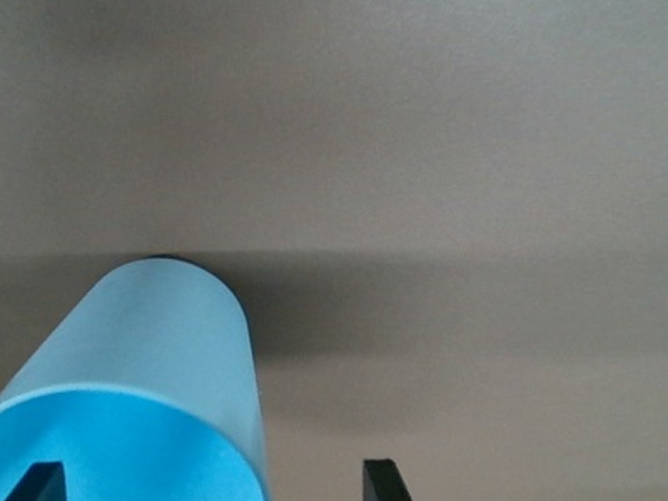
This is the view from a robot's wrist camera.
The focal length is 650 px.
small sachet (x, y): No small sachet in view
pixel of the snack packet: Not in frame
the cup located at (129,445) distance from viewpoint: 20.1 centimeters
